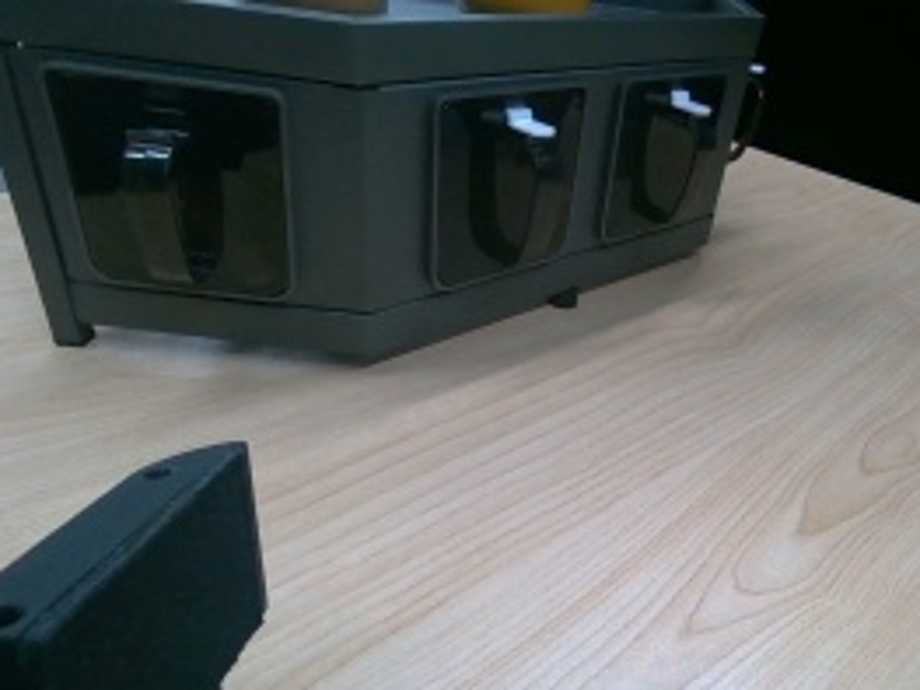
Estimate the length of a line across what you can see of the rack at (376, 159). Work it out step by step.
Actual size ≈ 40.8 cm
Edges: (5, 180), (722, 180)
Size in pixels = 722 − 5 = 717 px
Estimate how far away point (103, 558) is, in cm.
6.7
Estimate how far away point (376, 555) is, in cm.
28.0
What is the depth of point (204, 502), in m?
0.08
